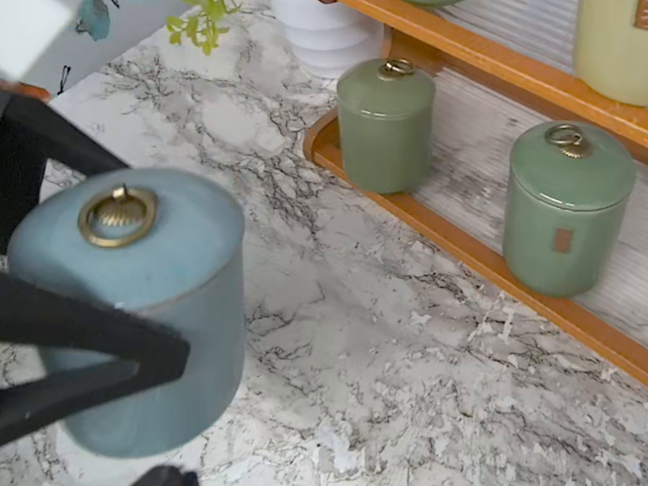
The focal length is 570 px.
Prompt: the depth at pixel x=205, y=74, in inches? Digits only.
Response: 25.2

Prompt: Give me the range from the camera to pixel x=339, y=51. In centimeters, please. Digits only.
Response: 53.9

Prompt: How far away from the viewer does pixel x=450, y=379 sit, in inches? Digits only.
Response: 15.1

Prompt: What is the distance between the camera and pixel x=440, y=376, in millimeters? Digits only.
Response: 386

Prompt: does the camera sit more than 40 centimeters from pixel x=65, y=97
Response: yep

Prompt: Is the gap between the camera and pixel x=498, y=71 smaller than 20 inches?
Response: yep

